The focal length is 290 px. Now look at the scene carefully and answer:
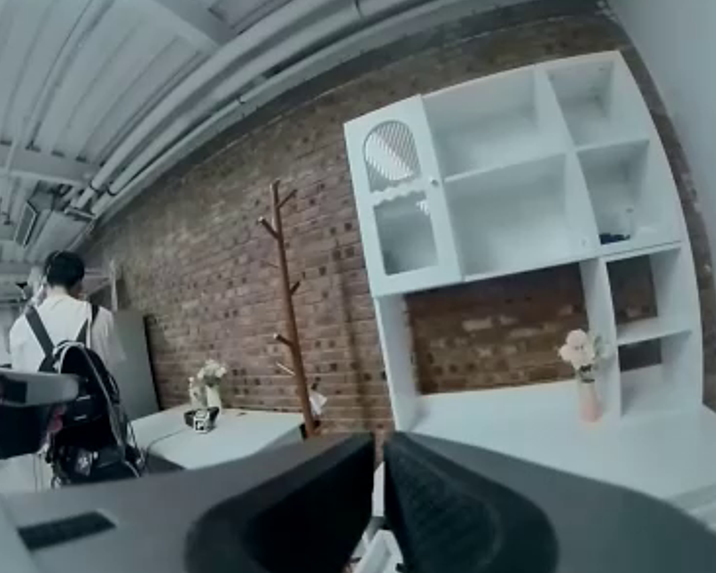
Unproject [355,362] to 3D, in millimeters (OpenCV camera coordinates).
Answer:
(-15, 356, 1356)

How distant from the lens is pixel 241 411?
1.62m

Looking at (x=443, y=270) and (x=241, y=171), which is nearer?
(x=443, y=270)

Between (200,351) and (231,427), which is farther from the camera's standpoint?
(200,351)

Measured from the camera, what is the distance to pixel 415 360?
1.23 m

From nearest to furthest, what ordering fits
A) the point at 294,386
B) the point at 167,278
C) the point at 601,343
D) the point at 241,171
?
1. the point at 601,343
2. the point at 294,386
3. the point at 241,171
4. the point at 167,278

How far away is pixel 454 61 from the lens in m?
1.14

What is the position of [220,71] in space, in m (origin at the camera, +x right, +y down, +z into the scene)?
(-0.717, -1.093, 1.260)

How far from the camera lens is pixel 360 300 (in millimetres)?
1341

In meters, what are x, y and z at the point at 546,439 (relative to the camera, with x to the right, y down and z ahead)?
(0.546, 0.448, 0.709)

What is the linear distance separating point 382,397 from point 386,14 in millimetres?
1794

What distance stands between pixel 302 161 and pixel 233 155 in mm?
574

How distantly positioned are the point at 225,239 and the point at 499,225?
59.81 inches

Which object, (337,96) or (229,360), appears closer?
(337,96)

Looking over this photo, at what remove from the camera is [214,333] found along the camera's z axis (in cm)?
179.2

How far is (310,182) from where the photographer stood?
146.5 centimetres

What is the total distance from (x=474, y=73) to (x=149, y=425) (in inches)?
99.17

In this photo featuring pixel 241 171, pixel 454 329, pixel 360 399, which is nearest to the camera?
pixel 454 329

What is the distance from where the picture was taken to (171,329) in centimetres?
203.0

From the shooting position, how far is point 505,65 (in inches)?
40.98

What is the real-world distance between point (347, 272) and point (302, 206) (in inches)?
17.14

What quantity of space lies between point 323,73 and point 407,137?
3.132ft

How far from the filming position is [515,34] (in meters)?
1.01
